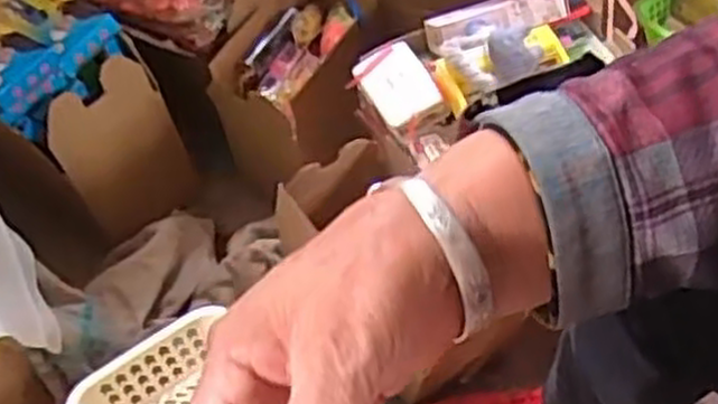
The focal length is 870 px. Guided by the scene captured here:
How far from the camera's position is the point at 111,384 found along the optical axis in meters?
0.646

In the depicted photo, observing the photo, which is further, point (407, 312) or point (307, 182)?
point (307, 182)

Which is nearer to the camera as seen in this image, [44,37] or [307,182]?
[307,182]

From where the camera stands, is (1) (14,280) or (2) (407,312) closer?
(2) (407,312)

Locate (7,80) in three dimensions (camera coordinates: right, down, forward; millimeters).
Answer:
(-311, -110, 831)

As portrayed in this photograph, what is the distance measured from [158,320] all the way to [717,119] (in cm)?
64.5

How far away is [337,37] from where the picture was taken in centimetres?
94.8

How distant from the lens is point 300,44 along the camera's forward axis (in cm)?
97.6

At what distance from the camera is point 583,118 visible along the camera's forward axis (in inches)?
11.76

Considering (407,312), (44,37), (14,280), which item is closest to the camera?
(407,312)

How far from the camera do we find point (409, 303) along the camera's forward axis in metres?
0.270

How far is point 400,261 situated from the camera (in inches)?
10.66

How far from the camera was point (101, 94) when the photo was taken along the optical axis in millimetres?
889

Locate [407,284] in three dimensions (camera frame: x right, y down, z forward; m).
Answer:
(0.015, 0.026, 0.269)

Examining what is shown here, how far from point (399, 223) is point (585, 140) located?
7.1cm

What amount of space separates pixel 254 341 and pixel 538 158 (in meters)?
0.110

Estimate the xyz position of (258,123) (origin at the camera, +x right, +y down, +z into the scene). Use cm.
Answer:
(-10.2, -8.2, 93.1)

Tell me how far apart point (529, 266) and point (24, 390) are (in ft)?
1.809

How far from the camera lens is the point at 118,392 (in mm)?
651

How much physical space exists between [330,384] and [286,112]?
26.41 inches

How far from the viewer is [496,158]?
0.981ft

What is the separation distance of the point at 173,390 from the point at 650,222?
0.462 m

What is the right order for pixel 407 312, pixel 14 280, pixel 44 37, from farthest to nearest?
pixel 44 37
pixel 14 280
pixel 407 312
